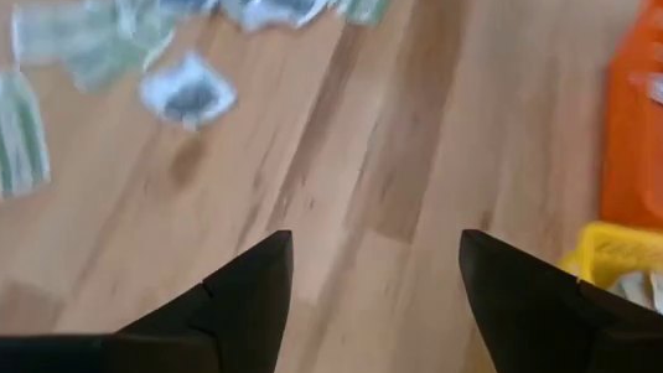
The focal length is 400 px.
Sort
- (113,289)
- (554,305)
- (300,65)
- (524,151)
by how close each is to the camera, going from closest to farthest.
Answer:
(554,305), (113,289), (524,151), (300,65)

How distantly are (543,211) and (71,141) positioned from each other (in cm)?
31.2

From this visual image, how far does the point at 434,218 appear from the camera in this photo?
0.25 meters

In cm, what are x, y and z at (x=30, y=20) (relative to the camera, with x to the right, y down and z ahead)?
(-22.4, -12.4, 29.9)

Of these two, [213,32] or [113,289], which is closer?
[113,289]

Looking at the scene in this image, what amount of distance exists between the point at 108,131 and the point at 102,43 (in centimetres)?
7.2

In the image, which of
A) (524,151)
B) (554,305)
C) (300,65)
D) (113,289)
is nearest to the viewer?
(554,305)

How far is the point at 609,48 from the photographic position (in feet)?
0.95

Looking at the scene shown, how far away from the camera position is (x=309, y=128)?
10.71 inches

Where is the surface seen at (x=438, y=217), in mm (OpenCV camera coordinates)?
(67, 19, 252)

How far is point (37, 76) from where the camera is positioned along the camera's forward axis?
0.29 meters

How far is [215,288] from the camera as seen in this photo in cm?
7.3

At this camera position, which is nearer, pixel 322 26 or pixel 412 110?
pixel 412 110

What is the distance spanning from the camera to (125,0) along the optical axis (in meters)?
0.30

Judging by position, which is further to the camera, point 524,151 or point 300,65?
point 300,65

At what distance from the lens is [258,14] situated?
295 millimetres

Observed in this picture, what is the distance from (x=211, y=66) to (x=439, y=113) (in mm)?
165

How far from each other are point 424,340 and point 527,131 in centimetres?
15.5

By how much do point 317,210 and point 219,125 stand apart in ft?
0.29

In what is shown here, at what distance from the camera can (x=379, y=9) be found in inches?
11.91

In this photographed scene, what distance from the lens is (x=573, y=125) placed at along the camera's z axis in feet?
0.89

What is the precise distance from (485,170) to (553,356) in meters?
0.21

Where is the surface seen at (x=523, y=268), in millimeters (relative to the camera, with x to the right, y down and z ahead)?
(38, 16, 78)
